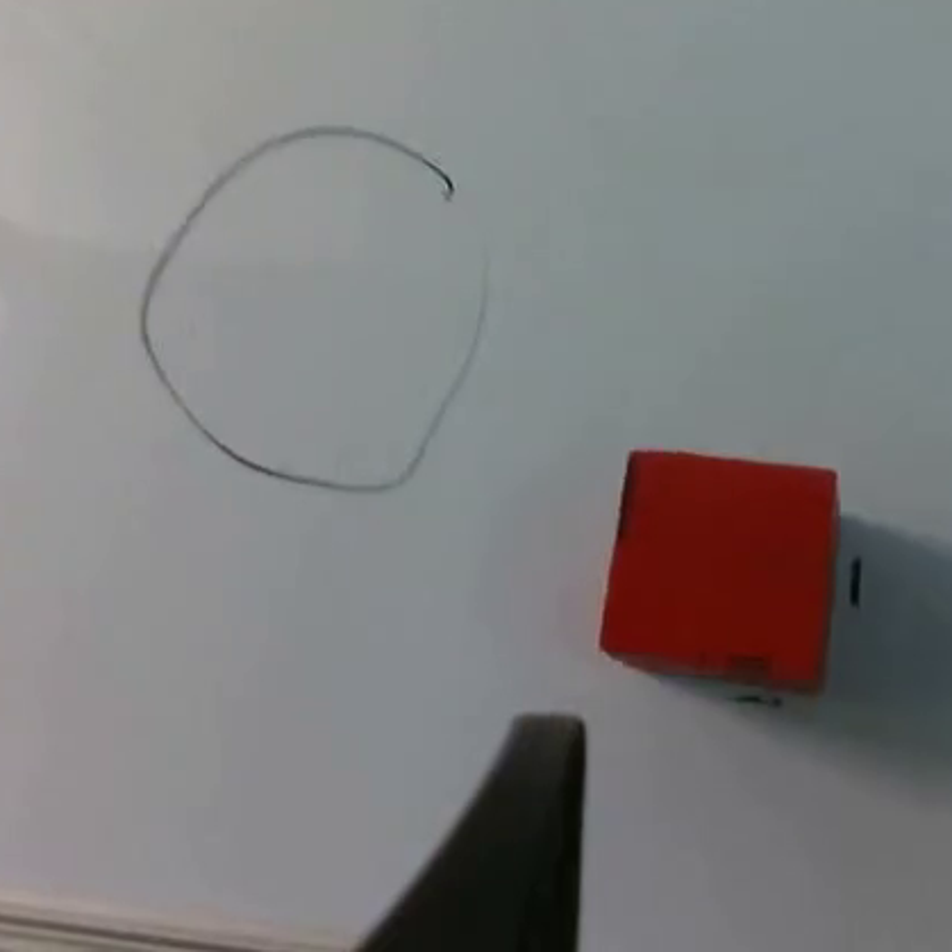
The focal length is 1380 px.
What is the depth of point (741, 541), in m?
0.314
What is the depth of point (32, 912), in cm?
37.8
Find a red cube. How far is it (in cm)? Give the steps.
Pixel: (719, 569)
Edges: (609, 563), (835, 588)
Span in pixels = √((835 - 609)² + (588 - 563)²) = 227 px
Physical span ≈ 5.1 cm
Depth = focal length × physical span / span in pixels = 1380 × 5.1 / 227 = 31.0 cm
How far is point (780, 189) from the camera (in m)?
0.400
